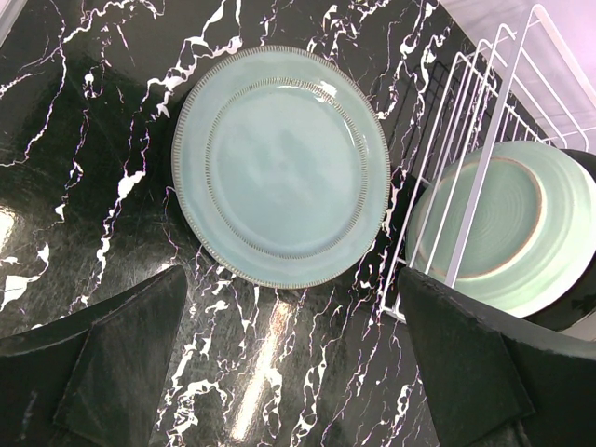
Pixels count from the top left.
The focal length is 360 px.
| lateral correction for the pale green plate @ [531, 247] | Right |
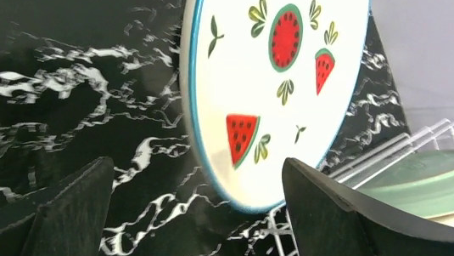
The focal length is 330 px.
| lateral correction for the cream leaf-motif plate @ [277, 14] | Right |
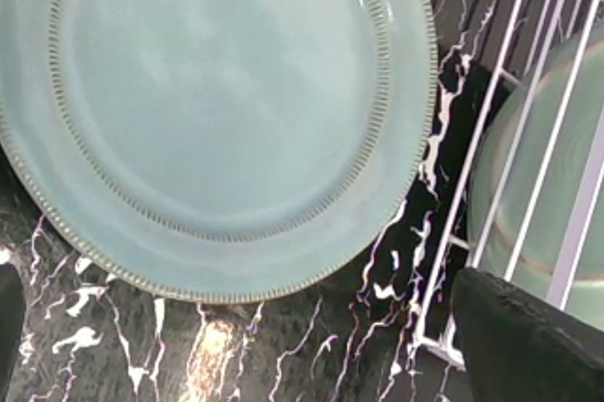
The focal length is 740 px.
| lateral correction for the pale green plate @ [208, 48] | Left |
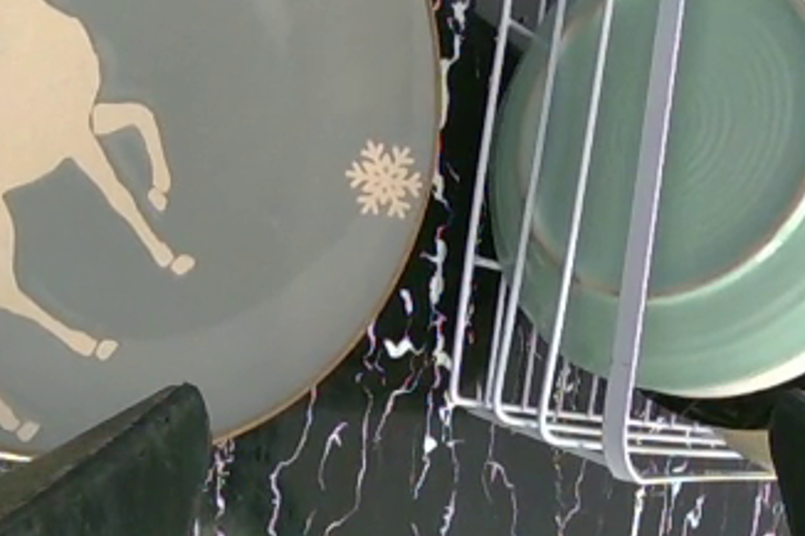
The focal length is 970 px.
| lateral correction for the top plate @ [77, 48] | Left |
